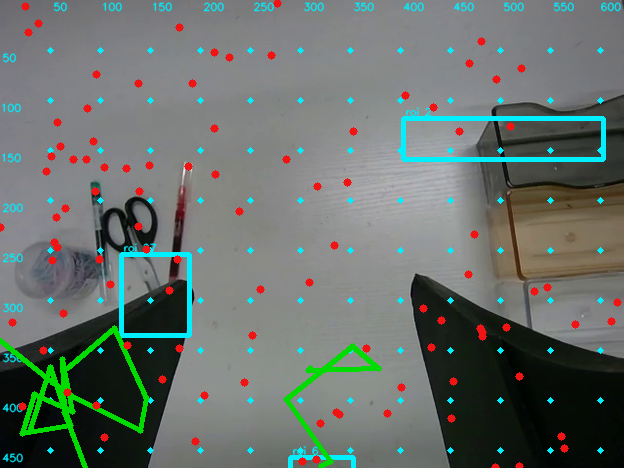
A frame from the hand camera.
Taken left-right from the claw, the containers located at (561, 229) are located 25.2 cm right.
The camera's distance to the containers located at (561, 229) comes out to 37.9 cm.
